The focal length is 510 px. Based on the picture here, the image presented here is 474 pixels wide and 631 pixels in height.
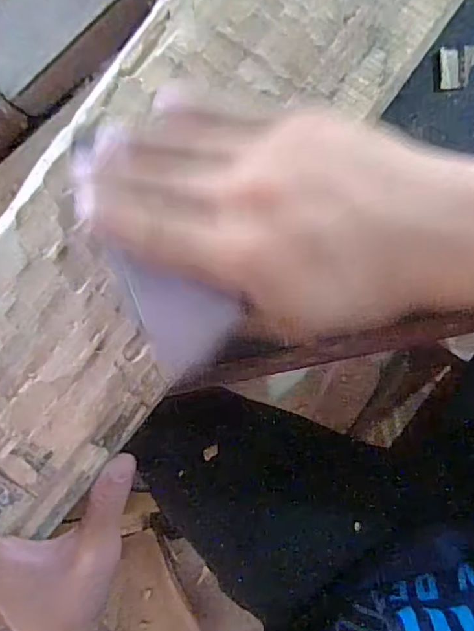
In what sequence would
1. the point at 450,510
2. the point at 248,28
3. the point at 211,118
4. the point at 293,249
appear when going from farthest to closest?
the point at 450,510
the point at 248,28
the point at 211,118
the point at 293,249

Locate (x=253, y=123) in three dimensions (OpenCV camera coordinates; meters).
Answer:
(0.008, -0.075, 0.214)

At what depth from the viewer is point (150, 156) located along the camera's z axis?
8.85 inches

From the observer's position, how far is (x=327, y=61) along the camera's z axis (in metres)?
0.243

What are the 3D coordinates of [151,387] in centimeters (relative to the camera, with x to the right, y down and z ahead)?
(-4.2, 3.8, 25.8)

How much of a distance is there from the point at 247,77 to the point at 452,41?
4.30 inches

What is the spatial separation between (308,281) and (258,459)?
381mm

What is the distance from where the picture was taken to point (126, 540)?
0.948m

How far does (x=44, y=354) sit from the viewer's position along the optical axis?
26.4 cm

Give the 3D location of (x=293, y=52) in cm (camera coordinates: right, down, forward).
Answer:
(2.7, -11.8, 24.6)

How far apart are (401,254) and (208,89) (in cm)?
12.2

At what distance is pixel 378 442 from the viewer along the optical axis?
20.44 inches

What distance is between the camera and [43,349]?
0.866 ft

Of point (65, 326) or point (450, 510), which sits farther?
point (450, 510)

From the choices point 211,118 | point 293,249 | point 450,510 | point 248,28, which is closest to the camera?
point 293,249

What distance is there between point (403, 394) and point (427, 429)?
42 millimetres

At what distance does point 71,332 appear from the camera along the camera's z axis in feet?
0.860

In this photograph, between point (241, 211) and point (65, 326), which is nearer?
point (241, 211)

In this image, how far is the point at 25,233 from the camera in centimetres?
26.5

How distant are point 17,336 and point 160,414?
27.5 centimetres

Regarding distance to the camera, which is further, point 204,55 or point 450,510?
point 450,510

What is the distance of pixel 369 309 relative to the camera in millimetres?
196
